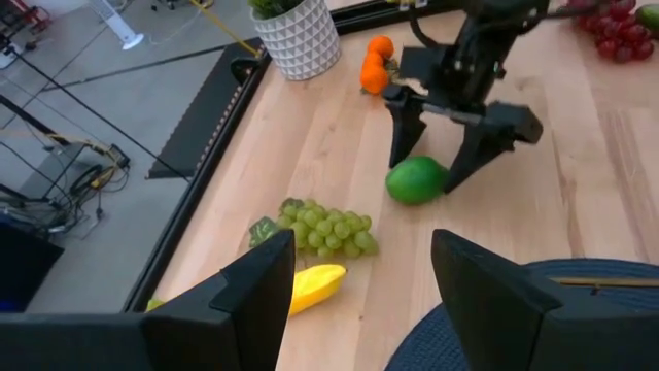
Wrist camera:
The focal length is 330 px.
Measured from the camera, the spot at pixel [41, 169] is 2.6 m away.
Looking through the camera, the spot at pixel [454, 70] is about 0.3 m away.
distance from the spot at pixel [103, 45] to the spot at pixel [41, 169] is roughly 2.8 m
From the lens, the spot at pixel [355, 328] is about 0.3 m away.
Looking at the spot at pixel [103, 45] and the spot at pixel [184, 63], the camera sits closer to the spot at pixel [184, 63].
